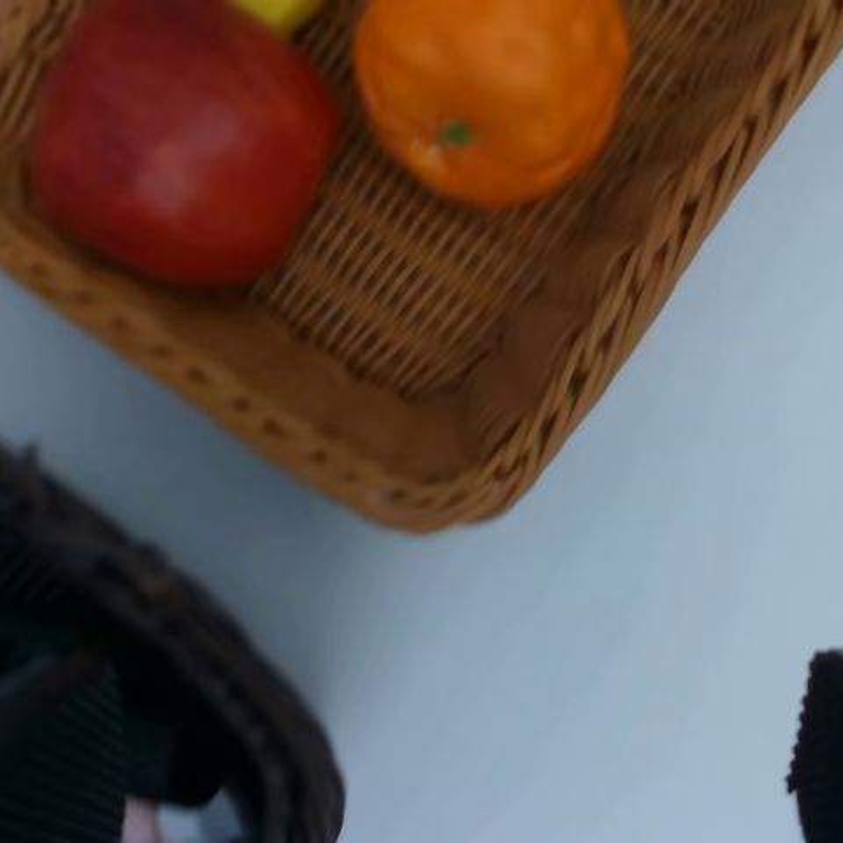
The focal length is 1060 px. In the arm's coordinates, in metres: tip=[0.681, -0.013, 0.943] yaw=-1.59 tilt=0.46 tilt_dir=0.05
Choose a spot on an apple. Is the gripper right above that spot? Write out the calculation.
Apple: pixel (187, 143)
Going straight down, the gripper lands at: (464, 559)
Gap right in the picture ≈ -0.067 m
Gap up in the picture ≈ 0.108 m
Picture right, in the arm's axes = (cos(yaw), sin(yaw)) = (cos(-1.59), sin(-1.59)) = (-0.019, -1.000)
Picture up, in the arm's axes = (-sin(yaw), cos(yaw)) = (1.000, -0.019)
Move = gap right * picture right + gap up * picture up = -0.067 * (-0.019, -1.000) + 0.108 * (1.000, -0.019) = (0.109, 0.065) m
Goal = tip + move = (0.681, -0.013) + (0.109, 0.065) = (0.790, 0.052) m
Distance to move = sqrt(0.109^2 + 0.065^2) = 0.127 m
Lined up (within 0.02 m)? 0.127 >= 0.02, so no
